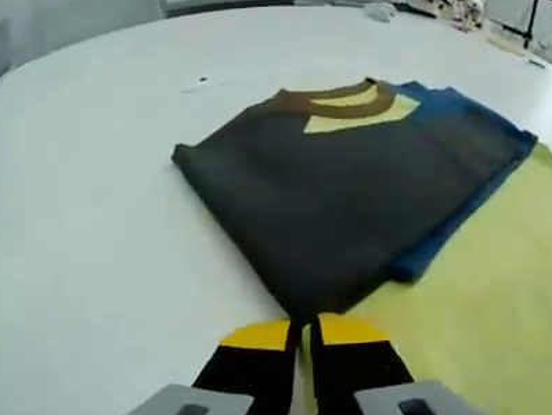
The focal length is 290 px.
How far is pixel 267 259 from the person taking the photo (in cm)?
14.2

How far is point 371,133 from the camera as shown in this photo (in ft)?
0.756

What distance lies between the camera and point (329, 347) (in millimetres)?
82

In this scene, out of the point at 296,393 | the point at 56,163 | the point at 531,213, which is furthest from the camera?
the point at 56,163

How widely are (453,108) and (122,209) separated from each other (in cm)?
33.5

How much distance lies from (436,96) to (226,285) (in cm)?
31.4

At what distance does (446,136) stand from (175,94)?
28.1cm

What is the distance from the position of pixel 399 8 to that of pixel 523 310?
4.841 ft

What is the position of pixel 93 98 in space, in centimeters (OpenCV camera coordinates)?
(-23.3, -13.0, 29.9)

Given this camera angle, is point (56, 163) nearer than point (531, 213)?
No

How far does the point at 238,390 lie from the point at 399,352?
80 mm

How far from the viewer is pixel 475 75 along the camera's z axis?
413mm

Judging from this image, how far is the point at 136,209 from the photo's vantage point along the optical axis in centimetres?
17.4

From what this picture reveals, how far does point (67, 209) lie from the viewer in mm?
172

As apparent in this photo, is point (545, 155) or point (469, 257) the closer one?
point (469, 257)

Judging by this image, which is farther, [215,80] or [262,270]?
[215,80]

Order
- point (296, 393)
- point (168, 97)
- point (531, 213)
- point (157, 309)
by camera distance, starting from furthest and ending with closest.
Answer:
point (168, 97)
point (531, 213)
point (157, 309)
point (296, 393)

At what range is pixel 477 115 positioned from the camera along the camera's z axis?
0.868ft

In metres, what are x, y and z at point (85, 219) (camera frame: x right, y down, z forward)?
(-0.128, 0.010, 0.166)

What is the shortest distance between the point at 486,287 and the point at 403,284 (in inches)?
2.12

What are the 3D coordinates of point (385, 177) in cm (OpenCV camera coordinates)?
(7.3, -2.0, 18.8)

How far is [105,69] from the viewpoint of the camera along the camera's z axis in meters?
0.379

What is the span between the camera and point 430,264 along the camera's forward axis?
14.2 centimetres
